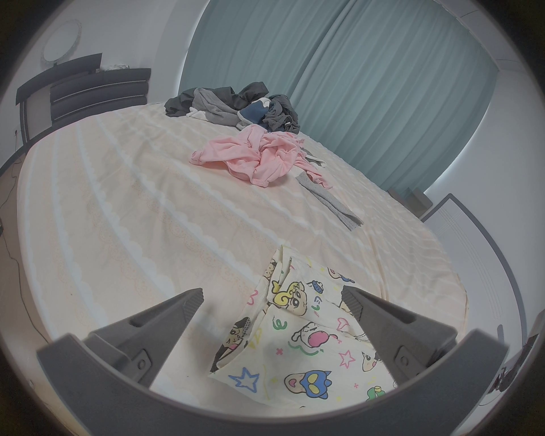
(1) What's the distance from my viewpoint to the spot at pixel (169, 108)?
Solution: 38.5 centimetres
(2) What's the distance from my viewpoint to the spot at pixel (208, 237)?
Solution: 18.9 centimetres
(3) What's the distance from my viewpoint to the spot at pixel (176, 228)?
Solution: 17.5 centimetres
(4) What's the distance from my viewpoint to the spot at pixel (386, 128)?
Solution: 100.7 centimetres
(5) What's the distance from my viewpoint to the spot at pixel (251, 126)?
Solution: 34.6 centimetres
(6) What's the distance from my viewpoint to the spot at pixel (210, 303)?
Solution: 13.6 centimetres
